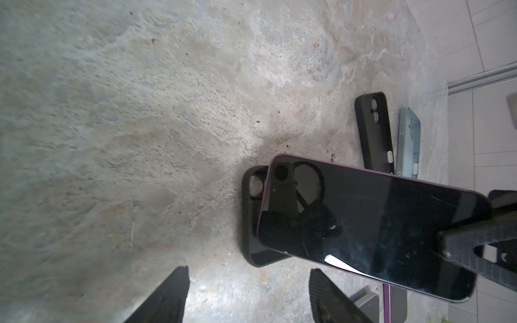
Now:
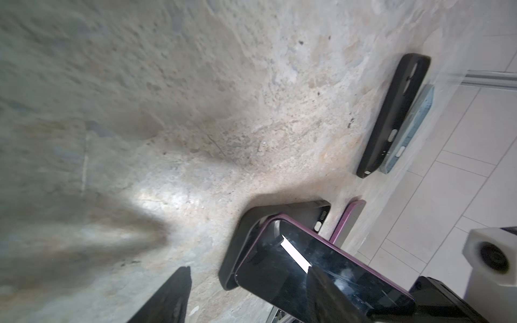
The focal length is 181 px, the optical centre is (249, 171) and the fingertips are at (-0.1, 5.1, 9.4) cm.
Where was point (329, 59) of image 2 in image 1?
[285, 123]
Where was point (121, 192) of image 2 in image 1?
[154, 245]
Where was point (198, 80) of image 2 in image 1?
[194, 162]
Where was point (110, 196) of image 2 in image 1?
[147, 249]
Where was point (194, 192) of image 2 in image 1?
[206, 240]
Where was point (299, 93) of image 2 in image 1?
[270, 150]
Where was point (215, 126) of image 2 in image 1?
[211, 187]
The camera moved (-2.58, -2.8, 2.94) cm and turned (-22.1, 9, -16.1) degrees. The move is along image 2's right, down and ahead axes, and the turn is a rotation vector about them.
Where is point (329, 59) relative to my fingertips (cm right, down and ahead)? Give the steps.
Match in image 1: (285, 123)
Lens distortion: small
With the camera's turn undone = (285, 123) rotated by (22.1, -9, 16.1) degrees = (285, 50)
Disparity in x = 285 - 329 = -44 px
Pixels from centre = 285 - 249 = 36 px
Depth = (focal length * move right - pixels from centre * move ahead) / disparity = (181 * (-2.58) - 36 * 2.94) / (-44) = (-466.98 - 105.84) / (-44) = -572.82 / (-44) = 13.0 cm
Right of the camera ~ 5.8 cm
Down from the camera ~ -7.6 cm
Offset = (right, down, depth) - fingertips = (5.8, -7.6, 13.0) - (-0.1, 5.1, 9.4) = (5.9, -12.7, 3.6) cm
Between the fingers? no
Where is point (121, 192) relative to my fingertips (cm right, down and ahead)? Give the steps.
Match in image 1: (154, 245)
Lens distortion: small, but non-square pixels can throw off triangulation
Depth by eye ~ 7.7 cm
Right of the camera = (x - centre x) * depth / focal length = (121 - 249) * 7.7 / 181 = -5.4 cm
Down from the camera = (y - centre y) * depth / focal length = (192 - 171) * 7.7 / 181 = 0.9 cm
Offset = (right, down, depth) - fingertips = (-5.4, 0.9, 7.7) - (-0.1, 5.1, 9.4) = (-5.3, -4.2, -1.7) cm
Between the fingers? no
